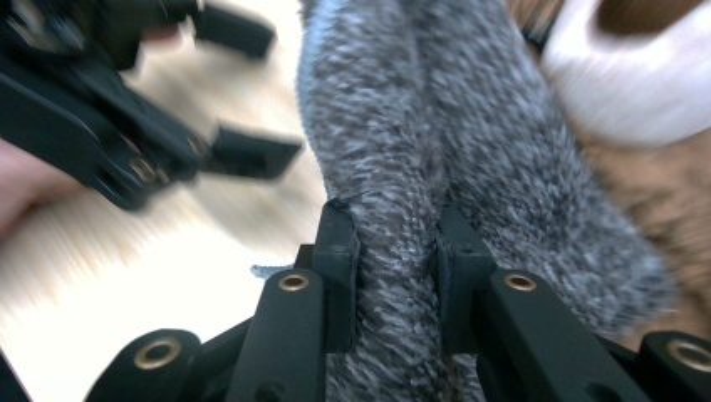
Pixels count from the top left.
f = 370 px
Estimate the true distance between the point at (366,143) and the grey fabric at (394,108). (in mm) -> Roughly 11 mm in a straight line.
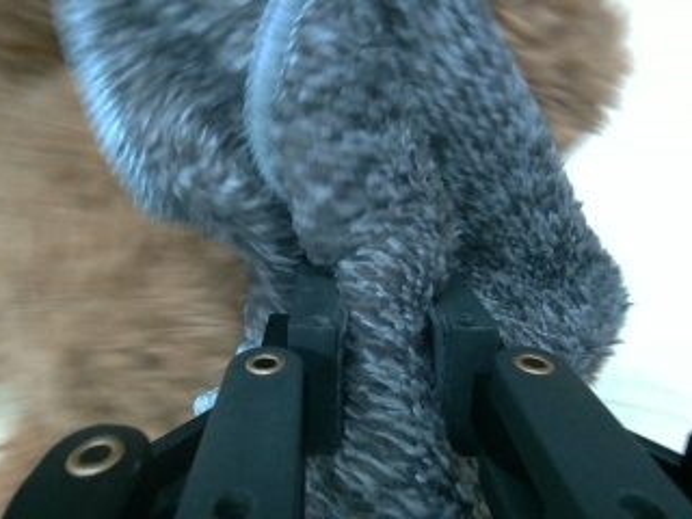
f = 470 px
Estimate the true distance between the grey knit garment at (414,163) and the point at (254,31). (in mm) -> Roughly 38 mm in a straight line.
